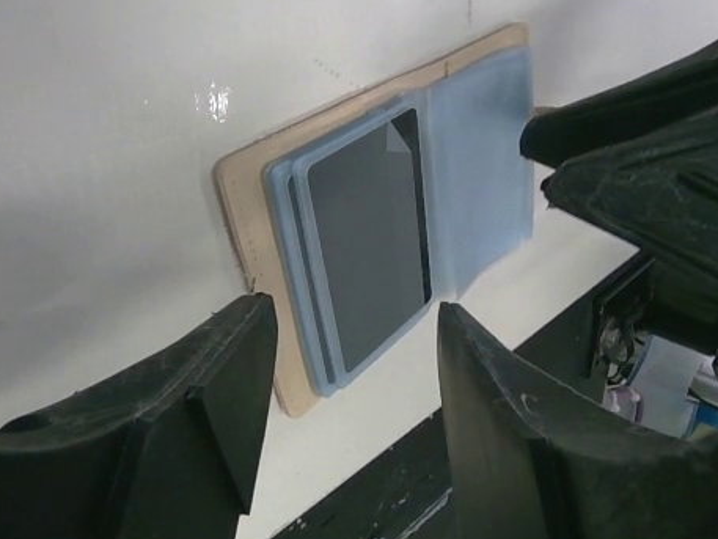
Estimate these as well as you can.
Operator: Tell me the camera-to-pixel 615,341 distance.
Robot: Close to 46.6 centimeters.
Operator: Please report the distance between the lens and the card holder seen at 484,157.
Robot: The camera is 25.8 centimeters from the card holder seen at 484,157.
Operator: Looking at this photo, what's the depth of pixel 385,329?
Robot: About 24.6 centimeters from the camera.
